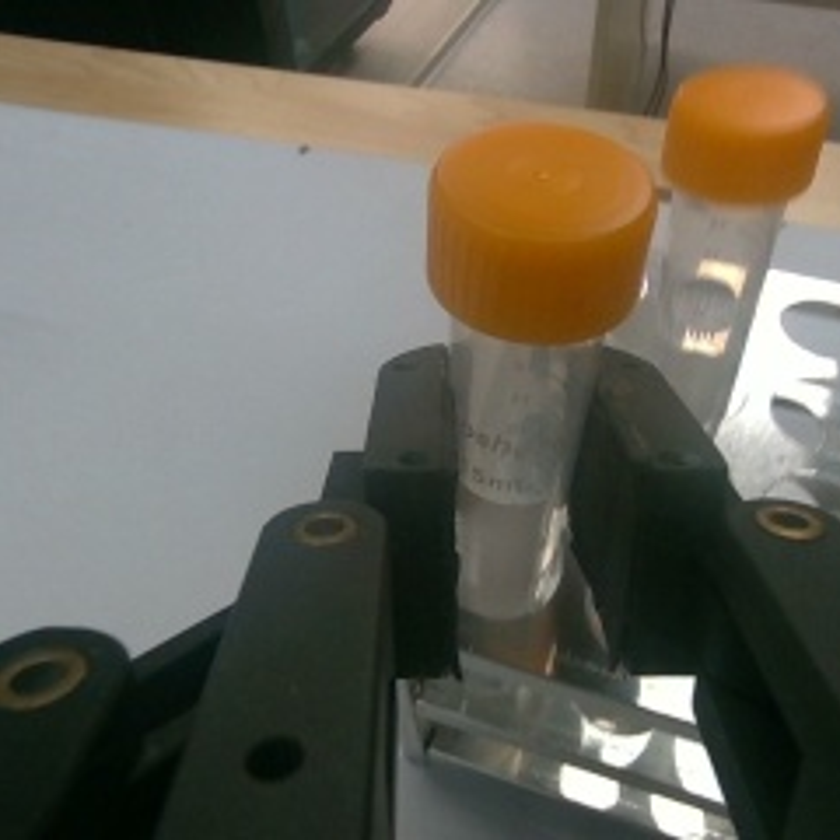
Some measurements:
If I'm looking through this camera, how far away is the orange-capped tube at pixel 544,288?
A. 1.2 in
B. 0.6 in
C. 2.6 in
C.
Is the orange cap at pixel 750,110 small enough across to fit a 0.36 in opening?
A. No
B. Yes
A.
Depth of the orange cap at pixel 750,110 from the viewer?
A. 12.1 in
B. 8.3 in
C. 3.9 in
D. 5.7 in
C.
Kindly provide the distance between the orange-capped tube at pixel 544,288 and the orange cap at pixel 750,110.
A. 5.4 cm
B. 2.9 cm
A.
